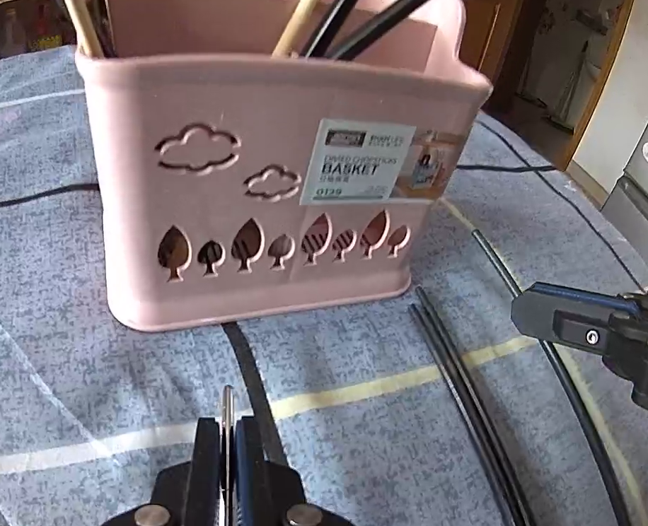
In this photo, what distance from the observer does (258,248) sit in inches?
6.62

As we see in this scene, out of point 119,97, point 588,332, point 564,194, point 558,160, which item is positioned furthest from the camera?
point 558,160

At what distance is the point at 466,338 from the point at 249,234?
0.385ft

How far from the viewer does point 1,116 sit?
0.27 metres

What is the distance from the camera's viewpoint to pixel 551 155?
2.75 m

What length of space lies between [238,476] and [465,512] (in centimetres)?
10.4

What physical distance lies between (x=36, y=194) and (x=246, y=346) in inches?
6.13

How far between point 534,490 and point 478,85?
0.16 meters

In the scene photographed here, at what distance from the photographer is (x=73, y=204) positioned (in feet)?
0.68

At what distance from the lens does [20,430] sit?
11.7 centimetres

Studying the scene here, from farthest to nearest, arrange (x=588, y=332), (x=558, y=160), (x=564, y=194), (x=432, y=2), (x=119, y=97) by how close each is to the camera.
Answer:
(x=558, y=160)
(x=564, y=194)
(x=432, y=2)
(x=588, y=332)
(x=119, y=97)

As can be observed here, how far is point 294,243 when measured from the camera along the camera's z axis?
0.562ft

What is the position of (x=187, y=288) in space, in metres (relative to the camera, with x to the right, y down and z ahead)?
(-0.054, 0.010, 0.165)

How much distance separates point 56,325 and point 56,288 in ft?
0.08

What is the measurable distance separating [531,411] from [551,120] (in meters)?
3.98

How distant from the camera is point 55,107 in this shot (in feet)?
0.93

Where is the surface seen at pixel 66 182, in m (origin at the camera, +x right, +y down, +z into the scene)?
(-0.146, -0.052, 0.219)

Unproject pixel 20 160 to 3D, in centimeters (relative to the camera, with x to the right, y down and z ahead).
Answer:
(-19.0, -7.4, 22.6)

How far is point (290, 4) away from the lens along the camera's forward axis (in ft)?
0.48

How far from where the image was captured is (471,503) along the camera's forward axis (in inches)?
5.73

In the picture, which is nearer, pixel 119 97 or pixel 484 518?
pixel 119 97

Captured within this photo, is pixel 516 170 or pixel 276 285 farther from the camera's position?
pixel 516 170

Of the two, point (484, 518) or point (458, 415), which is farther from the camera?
point (458, 415)
